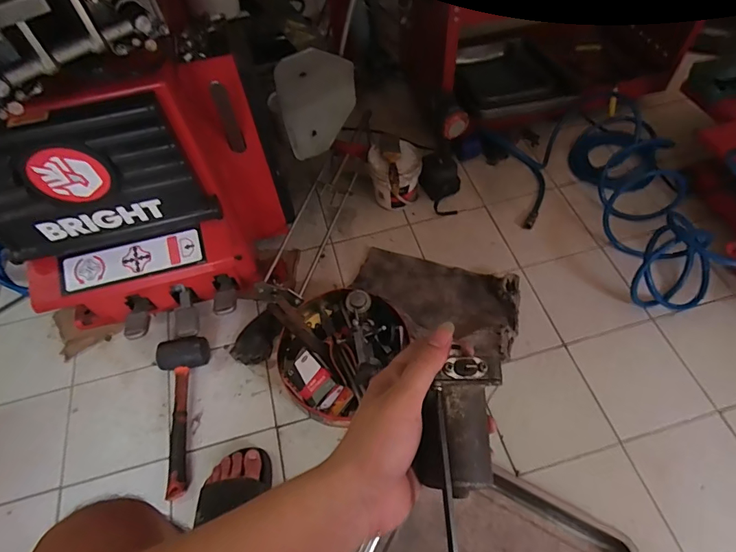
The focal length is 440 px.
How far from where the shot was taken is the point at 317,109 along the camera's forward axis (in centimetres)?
91.3

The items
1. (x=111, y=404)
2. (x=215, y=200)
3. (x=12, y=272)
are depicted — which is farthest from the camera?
(x=12, y=272)

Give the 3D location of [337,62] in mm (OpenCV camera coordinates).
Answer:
(-60, -416, 857)

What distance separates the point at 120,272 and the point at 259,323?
11.28 inches

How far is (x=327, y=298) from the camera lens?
37.48 inches

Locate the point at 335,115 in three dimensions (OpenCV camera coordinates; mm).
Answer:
(-70, -345, 942)

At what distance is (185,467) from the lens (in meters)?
0.793

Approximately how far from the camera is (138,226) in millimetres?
743

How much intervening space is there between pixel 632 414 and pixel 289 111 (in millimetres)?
873

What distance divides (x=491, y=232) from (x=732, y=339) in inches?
21.10

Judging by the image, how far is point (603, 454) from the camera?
30.89 inches

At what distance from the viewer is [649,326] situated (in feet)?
2.958

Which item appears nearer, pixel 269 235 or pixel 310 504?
pixel 310 504

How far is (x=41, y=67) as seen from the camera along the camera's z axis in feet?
1.572

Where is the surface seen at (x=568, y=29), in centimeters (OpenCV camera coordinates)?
(59.6, -73.1, 130.4)

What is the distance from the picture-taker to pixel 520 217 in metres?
1.068

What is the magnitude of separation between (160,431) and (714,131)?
1367 millimetres

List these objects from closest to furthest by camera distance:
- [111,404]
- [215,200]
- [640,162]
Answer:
[215,200], [111,404], [640,162]

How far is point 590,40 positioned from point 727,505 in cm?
121.5

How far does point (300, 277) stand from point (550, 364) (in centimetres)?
57.2

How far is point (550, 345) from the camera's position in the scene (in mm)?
902

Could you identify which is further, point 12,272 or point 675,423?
point 12,272

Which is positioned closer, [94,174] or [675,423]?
[94,174]
